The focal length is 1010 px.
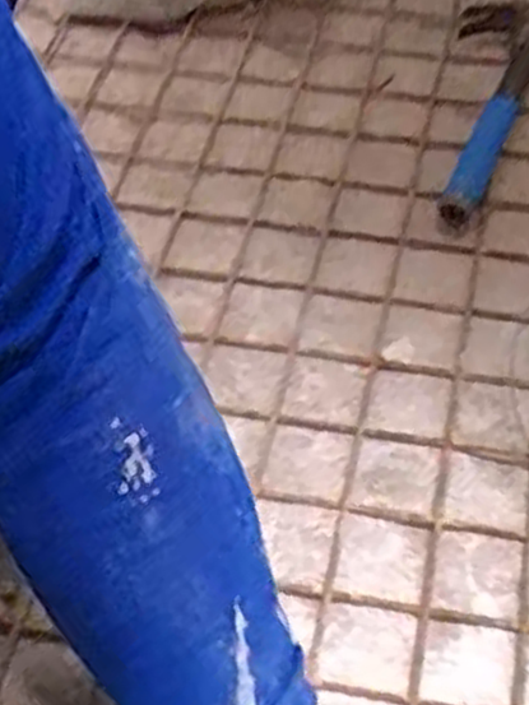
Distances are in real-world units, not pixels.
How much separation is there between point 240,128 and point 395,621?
43.9 cm

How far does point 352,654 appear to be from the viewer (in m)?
0.541

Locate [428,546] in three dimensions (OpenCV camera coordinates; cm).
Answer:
(9.6, 11.3, 57.6)

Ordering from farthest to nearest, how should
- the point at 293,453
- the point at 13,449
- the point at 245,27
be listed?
the point at 245,27
the point at 293,453
the point at 13,449

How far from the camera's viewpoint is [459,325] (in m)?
0.678

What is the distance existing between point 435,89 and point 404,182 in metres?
0.112

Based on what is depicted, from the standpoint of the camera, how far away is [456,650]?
0.536m

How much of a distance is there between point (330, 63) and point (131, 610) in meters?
0.628

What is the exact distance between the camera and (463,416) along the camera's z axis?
2.087ft

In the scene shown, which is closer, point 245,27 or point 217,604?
point 217,604

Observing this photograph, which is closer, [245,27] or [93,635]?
[93,635]

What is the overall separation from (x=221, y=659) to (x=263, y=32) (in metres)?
0.680

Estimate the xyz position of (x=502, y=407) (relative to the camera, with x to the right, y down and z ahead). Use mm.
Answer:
(152, 35, 631)

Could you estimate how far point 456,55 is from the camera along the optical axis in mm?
876

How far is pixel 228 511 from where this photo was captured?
0.361 meters

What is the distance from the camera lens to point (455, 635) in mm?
542

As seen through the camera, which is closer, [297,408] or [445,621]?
[445,621]

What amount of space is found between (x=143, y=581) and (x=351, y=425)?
30.3cm

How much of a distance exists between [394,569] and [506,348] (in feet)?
0.572

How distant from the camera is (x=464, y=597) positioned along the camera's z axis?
55.4cm

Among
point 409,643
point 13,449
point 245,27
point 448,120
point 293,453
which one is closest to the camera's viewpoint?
point 13,449

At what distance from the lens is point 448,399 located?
2.116ft

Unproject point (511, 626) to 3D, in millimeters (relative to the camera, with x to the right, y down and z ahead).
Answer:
(138, 153, 546)
